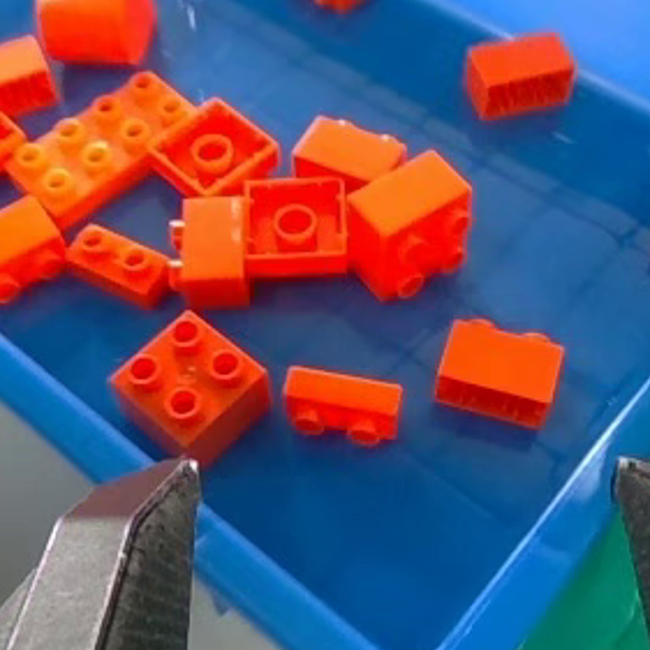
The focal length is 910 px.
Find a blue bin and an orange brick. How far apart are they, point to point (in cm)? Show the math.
Blue bin: at (403, 565), depth: about 22.0 cm
Orange brick: at (190, 387), depth: about 22.9 cm
Offset across the image: about 6.8 cm
Depth offset = 22.9 - 22.0 = 0.9 cm
Distance = sqrt(offset across the image^2 + depth offset^2) = sqrt(6.8^2 + 0.9^2) = 6.9 cm
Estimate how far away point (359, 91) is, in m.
0.295
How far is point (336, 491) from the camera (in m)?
0.229
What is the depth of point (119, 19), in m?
0.287
